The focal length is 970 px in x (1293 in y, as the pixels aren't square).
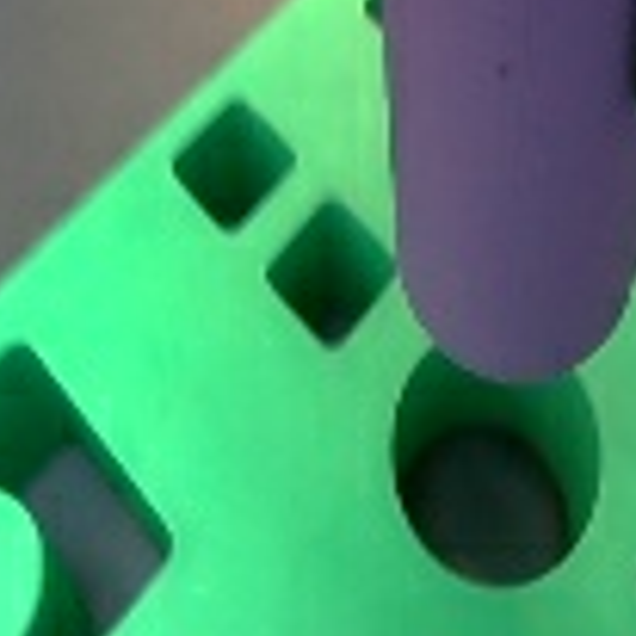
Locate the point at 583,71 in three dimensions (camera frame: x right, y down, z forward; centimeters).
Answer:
(3.5, -2.4, 12.3)

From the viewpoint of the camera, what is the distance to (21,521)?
24.4 cm

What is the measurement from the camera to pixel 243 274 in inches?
10.39

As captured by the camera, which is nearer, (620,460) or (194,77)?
(620,460)

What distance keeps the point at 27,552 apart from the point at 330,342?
9.9 centimetres

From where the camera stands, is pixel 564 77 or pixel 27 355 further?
pixel 27 355

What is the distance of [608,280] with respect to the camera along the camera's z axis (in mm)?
163

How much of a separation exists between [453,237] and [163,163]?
5.58 inches

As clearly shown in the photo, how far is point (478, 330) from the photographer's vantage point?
0.167 metres

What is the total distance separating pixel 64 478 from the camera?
0.301 m

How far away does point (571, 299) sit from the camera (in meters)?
0.160

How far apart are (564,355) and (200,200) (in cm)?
15.1

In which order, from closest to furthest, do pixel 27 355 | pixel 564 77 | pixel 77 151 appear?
pixel 564 77 → pixel 27 355 → pixel 77 151

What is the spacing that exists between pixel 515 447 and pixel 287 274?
7.9 centimetres

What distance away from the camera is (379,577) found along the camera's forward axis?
9.14 inches

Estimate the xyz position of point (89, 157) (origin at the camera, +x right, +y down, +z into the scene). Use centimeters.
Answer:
(-7.7, -4.2, 34.3)

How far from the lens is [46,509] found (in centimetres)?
29.8

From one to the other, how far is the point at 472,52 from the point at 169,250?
0.155 metres

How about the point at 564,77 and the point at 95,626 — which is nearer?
the point at 564,77

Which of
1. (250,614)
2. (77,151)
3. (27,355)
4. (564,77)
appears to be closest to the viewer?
(564,77)

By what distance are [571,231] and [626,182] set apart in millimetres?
10

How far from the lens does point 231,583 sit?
9.23 inches

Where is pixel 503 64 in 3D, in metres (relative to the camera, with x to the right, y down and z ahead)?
(0.024, -0.025, 0.124)
